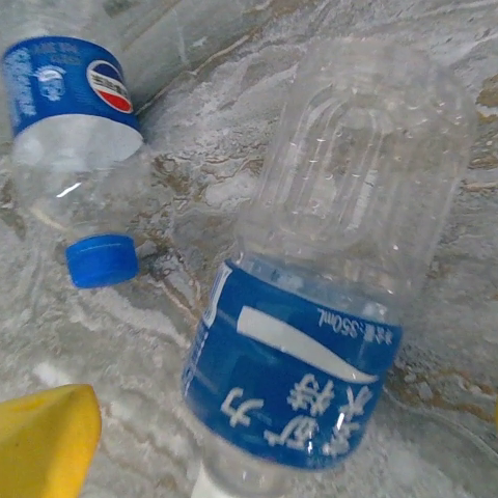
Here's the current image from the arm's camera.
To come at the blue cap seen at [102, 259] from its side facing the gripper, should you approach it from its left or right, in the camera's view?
right

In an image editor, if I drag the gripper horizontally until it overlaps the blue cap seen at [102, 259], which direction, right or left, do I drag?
left

